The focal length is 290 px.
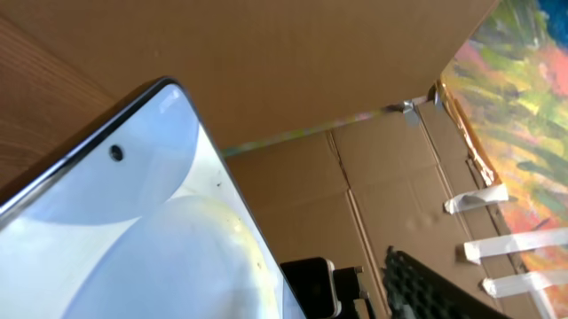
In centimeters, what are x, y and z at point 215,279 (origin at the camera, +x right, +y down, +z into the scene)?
(-1.9, 3.3, 7.9)

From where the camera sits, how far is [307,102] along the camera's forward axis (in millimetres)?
751

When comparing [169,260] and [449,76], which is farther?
[449,76]

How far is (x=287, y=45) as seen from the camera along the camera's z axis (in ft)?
1.70

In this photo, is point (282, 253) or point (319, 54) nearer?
point (319, 54)

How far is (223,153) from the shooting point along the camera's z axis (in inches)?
36.50

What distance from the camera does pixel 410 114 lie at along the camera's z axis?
97.2 centimetres

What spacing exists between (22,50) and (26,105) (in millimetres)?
70

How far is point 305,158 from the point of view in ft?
3.11

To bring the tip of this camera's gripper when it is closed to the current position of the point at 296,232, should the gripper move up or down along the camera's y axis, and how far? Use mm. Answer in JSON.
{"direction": "down", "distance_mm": 190}

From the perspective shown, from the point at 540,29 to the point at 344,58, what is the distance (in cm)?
96.1

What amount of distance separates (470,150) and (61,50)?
1.07 m

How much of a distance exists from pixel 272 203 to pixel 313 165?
18.0 centimetres

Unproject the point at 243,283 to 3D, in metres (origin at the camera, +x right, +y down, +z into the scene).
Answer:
(-0.013, 0.039, 0.092)

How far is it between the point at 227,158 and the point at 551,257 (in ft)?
3.40

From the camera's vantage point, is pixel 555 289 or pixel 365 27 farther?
pixel 555 289

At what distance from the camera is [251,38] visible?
474 millimetres

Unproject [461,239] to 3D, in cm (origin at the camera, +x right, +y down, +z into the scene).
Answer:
(53.7, 24.3, 87.2)

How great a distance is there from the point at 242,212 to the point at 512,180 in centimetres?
110.2

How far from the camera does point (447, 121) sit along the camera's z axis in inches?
37.92

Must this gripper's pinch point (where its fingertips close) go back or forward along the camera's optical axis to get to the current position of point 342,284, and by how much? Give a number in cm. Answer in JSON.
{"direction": "forward", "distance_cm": 11.4}

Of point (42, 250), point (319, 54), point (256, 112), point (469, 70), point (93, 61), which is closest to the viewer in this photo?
point (42, 250)

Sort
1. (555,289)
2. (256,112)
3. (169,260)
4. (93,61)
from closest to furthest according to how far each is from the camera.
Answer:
1. (169,260)
2. (93,61)
3. (256,112)
4. (555,289)

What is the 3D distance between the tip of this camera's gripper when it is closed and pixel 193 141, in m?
0.05

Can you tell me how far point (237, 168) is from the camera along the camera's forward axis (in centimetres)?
94.7

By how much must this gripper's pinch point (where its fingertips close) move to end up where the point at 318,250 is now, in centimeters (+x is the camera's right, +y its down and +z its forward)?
(10.2, 24.1, 78.3)

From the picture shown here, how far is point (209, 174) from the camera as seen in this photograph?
0.08m
